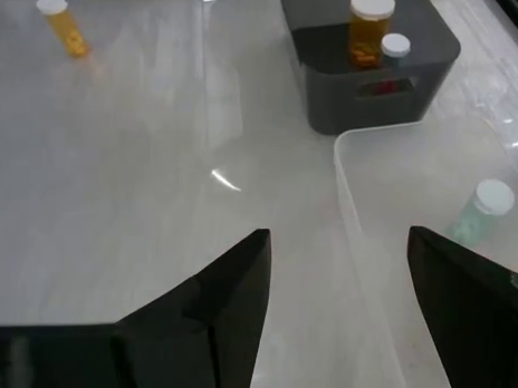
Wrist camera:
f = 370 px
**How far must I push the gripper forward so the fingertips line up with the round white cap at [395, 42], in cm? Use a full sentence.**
Measured along the approach axis, the fingertips are short of the round white cap at [395, 42] by 26.3 cm.

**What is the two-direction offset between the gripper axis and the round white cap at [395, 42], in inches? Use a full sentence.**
It's 2.6 in to the right and 2.4 in up in the gripper's frame.

